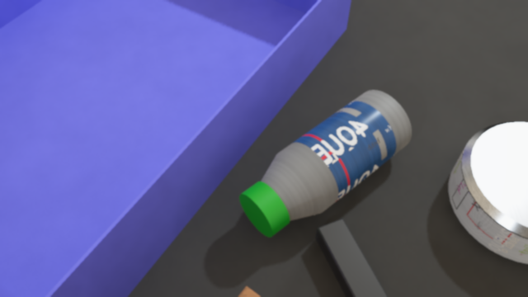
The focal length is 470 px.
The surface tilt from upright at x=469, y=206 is 0 degrees.
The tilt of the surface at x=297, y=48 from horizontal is 90 degrees.
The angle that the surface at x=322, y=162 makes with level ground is 20 degrees.
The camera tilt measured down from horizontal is 53 degrees.
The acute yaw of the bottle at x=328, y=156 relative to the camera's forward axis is 51 degrees.
